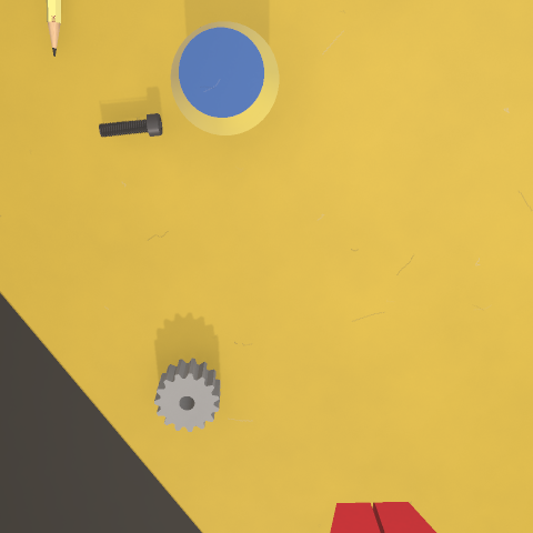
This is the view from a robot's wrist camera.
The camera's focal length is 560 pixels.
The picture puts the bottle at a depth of 197 mm.
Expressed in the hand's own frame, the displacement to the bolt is 89 mm left, 61 mm up and 233 mm forward.
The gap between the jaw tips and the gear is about 239 mm.
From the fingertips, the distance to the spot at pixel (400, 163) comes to 255 mm.
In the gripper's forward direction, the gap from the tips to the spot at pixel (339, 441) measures 233 mm.
